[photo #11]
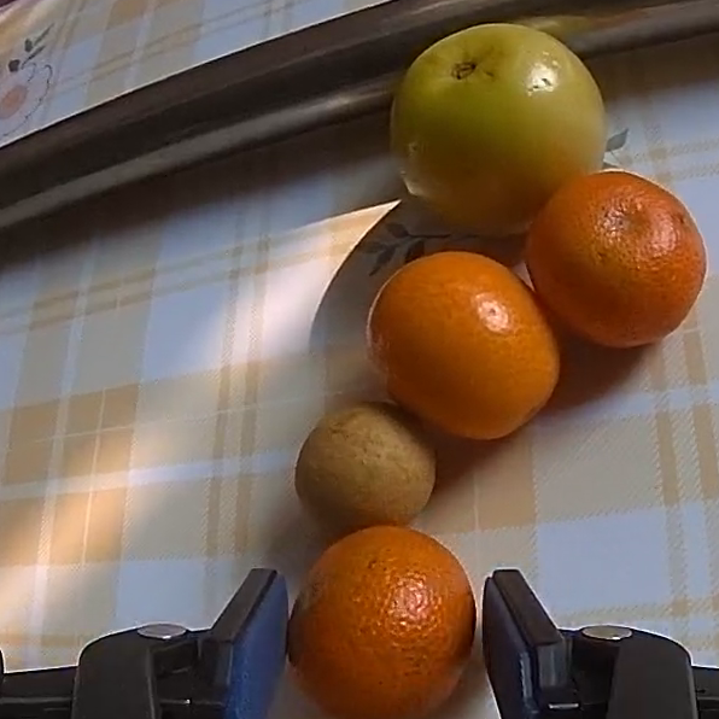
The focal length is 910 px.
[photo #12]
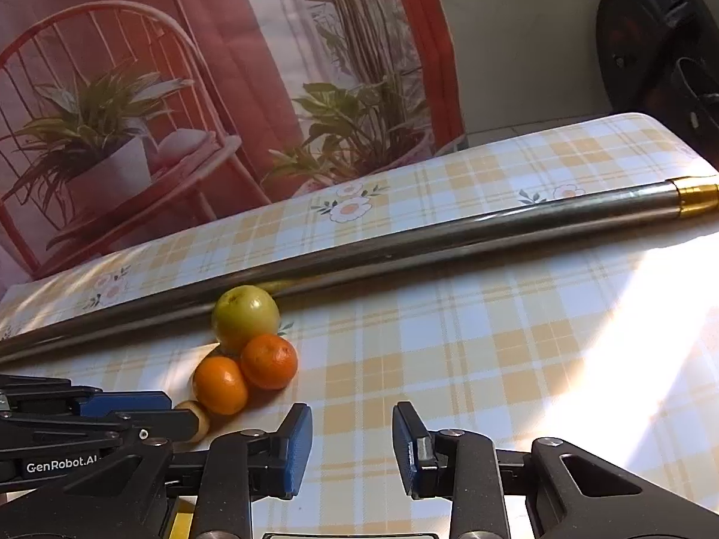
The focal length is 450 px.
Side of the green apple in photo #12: left.
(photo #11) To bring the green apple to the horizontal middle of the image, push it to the left.
